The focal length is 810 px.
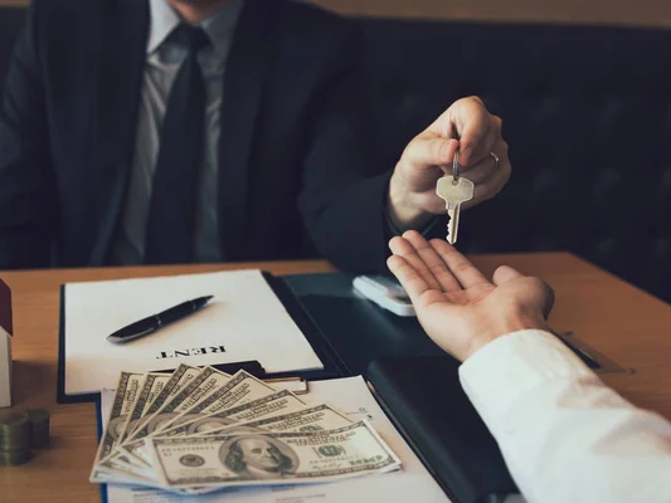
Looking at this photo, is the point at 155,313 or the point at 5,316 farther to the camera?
the point at 155,313

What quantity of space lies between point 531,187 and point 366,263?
0.93m

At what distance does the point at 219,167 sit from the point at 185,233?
12cm

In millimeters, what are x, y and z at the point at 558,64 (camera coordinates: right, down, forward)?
(506, -425, 1848)

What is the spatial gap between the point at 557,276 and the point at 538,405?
63cm

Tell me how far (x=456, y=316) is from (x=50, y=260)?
3.24ft

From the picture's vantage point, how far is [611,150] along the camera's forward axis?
192 centimetres

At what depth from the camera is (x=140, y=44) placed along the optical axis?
4.29ft

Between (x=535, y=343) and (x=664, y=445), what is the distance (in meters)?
0.12

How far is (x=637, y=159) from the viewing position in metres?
1.94

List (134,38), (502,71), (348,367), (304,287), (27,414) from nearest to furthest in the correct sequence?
(27,414)
(348,367)
(304,287)
(134,38)
(502,71)

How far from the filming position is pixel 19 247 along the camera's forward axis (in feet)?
4.33

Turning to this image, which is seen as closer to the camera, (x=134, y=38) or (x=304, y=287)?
(x=304, y=287)

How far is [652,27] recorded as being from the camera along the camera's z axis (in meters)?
1.96

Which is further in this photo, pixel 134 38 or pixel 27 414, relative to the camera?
pixel 134 38

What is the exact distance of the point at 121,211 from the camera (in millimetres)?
1305

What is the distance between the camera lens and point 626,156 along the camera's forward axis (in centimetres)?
194

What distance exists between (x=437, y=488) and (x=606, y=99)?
4.96 feet

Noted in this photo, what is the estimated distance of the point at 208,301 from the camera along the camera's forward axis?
3.10 feet

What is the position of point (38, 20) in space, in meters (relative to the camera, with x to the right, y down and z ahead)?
(-0.47, -0.37, 1.30)

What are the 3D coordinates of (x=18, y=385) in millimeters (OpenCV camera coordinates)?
(-292, 123, 748)

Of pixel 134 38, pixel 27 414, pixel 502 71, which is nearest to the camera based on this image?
pixel 27 414

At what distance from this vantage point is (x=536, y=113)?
187cm
